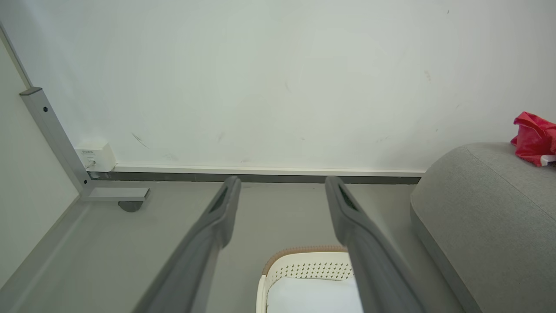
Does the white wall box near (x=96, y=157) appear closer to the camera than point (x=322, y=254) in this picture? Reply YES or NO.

NO

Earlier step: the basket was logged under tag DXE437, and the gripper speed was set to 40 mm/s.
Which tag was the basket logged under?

DXE437

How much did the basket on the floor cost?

The photo can't show its price.

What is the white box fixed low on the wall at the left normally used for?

It looks like an electrical outlet, which is used to supply power to plugged-in devices.

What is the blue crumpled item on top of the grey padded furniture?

The crumpled item on the grey padded furniture is red, not blue.

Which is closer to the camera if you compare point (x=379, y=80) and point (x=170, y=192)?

point (x=379, y=80)

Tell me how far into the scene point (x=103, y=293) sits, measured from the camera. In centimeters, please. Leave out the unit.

48.4

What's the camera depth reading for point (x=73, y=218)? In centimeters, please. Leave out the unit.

60.8

